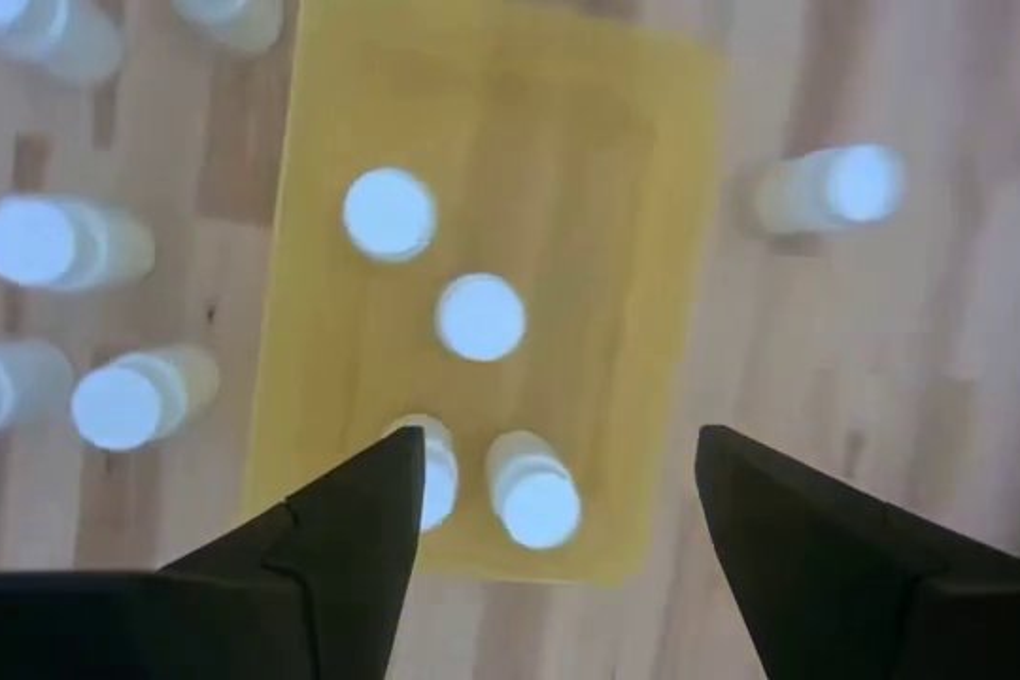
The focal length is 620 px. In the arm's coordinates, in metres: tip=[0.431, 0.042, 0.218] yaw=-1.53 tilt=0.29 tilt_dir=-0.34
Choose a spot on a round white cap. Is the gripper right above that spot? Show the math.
Round white cap: at (478, 314)
Where the gripper would land: (490, 356)
Error right in the image: about -0.004 m
Error up in the image: about 0.017 m
Image right, in the arm's axes = (cos(yaw), sin(yaw)) = (cos(-1.53), sin(-1.53)) = (0.041, -0.999)
Image up, in the arm's axes = (-sin(yaw), cos(yaw)) = (0.999, 0.041)
Move = error right * image right + error up * image up = -0.004 * (0.041, -0.999) + 0.017 * (0.999, 0.041) = (0.017, 0.005) m
Target = tip + move = (0.431, 0.042) + (0.017, 0.005) = (0.448, 0.047) m
Distance to move = sqrt(0.017^2 + 0.005^2) = 0.018 m
Lined up (within 0.02 m)? 0.018 < 0.02, so yes
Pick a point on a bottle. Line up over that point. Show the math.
Bottle: at (63, 244)
Where the gripper would land: (490, 356)
Error right in the image: about -0.169 m
Error up in the image: about 0.046 m
Image right, in the arm's axes = (cos(yaw), sin(yaw)) = (cos(-1.53), sin(-1.53)) = (0.041, -0.999)
Image up, in the arm's axes = (-sin(yaw), cos(yaw)) = (0.999, 0.041)
Move = error right * image right + error up * image up = -0.169 * (0.041, -0.999) + 0.046 * (0.999, 0.041) = (0.039, 0.171) m
Target = tip + move = (0.431, 0.042) + (0.039, 0.171) = (0.470, 0.213) m
Distance to move = sqrt(0.039^2 + 0.171^2) = 0.175 m
Lined up already (within 0.02 m)? 0.175 >= 0.02, so no
